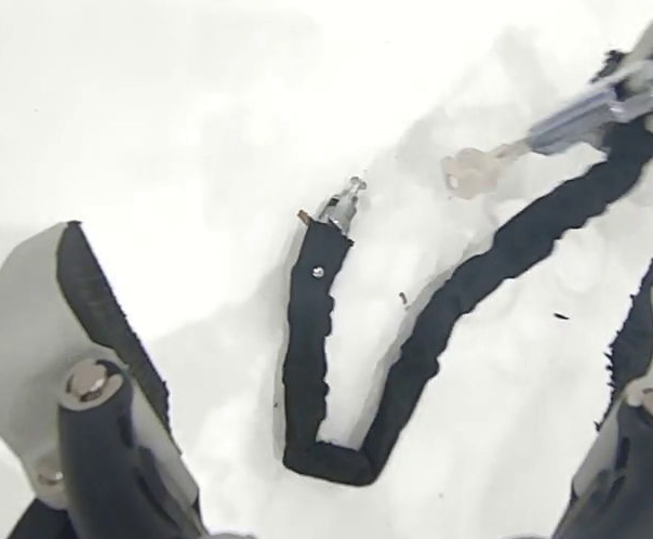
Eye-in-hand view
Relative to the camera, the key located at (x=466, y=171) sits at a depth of 34.6 centimeters.
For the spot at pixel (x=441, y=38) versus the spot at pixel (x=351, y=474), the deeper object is the spot at pixel (x=441, y=38).
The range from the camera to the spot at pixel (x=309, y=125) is 30.4 centimeters.
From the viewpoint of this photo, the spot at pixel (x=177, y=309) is 27.1 centimeters away.
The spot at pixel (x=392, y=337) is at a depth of 31.9 centimeters.
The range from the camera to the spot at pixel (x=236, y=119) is 28.7 centimeters.
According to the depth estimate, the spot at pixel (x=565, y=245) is 38.3 centimeters from the camera.
